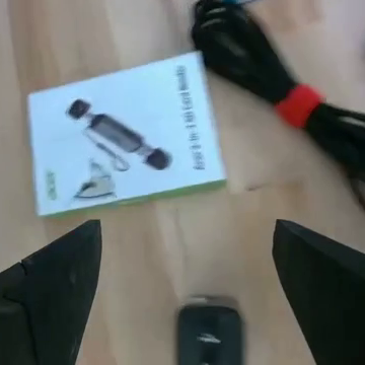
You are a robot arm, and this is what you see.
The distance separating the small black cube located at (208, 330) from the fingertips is 63 millimeters.
